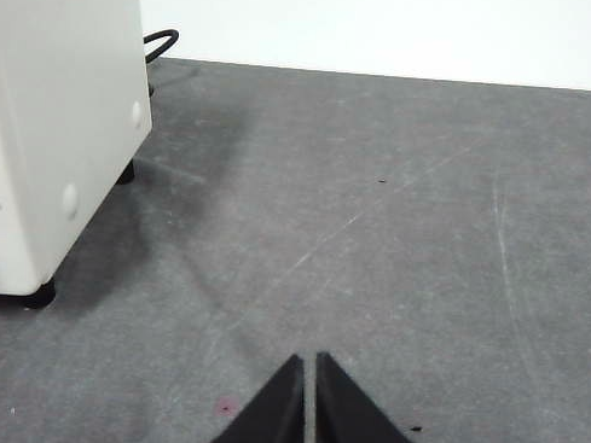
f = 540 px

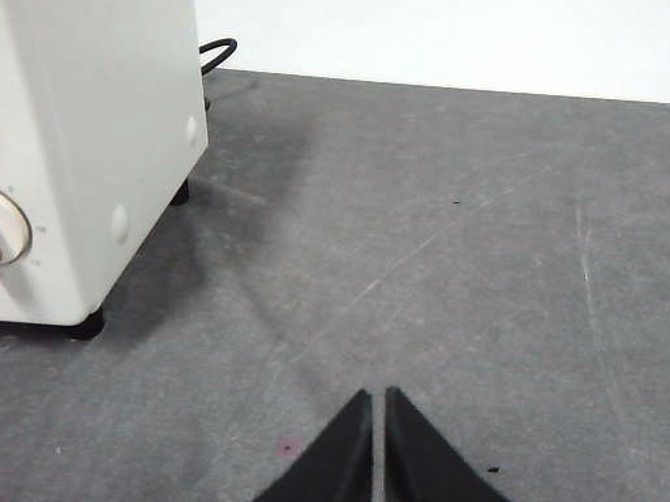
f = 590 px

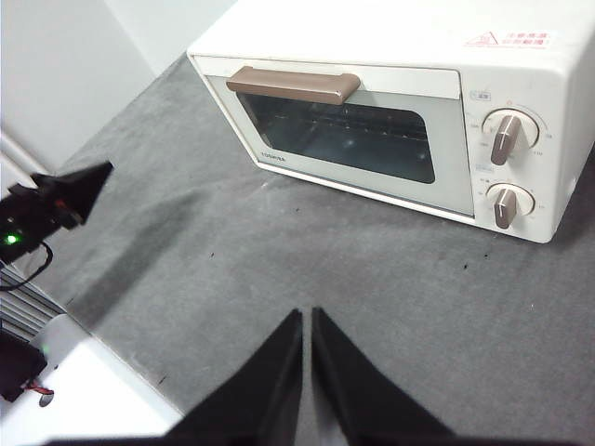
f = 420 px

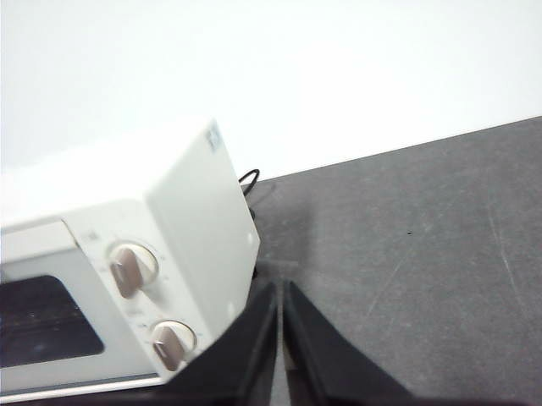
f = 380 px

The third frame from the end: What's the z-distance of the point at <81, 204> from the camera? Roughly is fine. About 10 inches.
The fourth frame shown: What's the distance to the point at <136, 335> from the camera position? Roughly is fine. About 12 inches.
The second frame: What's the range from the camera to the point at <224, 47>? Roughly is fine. About 25 inches.
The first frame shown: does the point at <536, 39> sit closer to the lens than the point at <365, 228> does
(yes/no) No.
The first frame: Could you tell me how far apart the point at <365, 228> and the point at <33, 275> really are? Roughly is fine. About 8 inches.
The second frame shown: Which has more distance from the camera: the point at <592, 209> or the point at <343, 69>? The point at <343, 69>.
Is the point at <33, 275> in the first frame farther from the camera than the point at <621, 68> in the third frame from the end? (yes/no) No.
